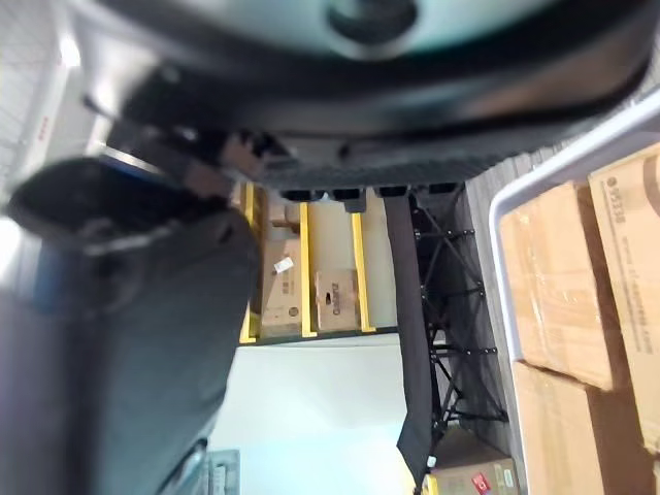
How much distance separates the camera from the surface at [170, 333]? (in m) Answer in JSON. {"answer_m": 0.06}
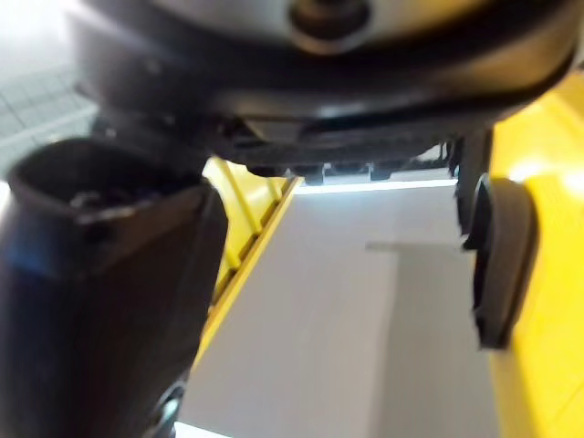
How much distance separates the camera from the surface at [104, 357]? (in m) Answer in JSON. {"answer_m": 0.04}
